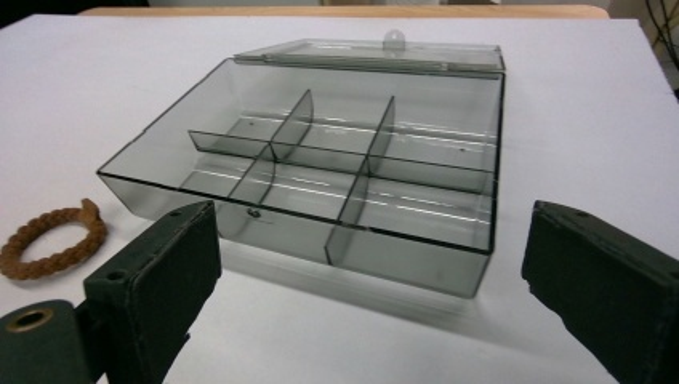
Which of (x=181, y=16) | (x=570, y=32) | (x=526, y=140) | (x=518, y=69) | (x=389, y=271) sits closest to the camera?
(x=389, y=271)

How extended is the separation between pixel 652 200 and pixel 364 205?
5.56 inches

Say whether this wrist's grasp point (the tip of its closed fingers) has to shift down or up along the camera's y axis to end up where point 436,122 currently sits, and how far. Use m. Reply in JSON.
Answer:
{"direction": "up", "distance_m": 0.051}

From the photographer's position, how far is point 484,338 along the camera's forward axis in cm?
13.4

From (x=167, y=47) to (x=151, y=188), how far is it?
305 millimetres

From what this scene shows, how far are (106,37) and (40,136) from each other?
223 millimetres

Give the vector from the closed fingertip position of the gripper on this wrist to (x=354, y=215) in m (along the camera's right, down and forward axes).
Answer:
(-0.001, 0.005, 0.061)

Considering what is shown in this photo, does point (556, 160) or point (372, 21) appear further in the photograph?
point (372, 21)

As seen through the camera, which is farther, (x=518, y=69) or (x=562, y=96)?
(x=518, y=69)

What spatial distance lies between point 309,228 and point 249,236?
0.041m

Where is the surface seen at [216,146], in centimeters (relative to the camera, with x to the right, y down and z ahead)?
(-7.8, -2.9, 22.4)

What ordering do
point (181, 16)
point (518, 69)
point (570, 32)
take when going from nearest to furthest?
point (518, 69), point (570, 32), point (181, 16)

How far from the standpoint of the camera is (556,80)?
0.826 feet

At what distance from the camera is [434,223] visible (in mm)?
174

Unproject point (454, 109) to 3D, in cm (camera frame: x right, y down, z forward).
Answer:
(7.0, -5.0, 21.2)

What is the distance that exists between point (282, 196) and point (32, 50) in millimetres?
473

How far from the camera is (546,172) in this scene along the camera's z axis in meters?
0.191

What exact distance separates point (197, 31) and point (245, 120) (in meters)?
0.230

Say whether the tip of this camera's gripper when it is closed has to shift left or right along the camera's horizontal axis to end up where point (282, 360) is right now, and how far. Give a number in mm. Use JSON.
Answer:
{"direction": "left", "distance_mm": 31}

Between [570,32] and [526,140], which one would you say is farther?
[570,32]

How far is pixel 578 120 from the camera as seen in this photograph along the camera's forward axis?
0.714ft

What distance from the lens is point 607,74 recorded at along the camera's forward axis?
25.0 cm

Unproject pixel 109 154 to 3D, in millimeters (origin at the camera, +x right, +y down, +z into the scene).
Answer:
(-171, -28, 258)

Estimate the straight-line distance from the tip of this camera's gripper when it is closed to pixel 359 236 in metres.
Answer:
0.021

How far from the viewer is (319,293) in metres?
0.157

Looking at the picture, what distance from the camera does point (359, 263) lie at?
0.477ft

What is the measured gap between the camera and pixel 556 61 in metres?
0.270
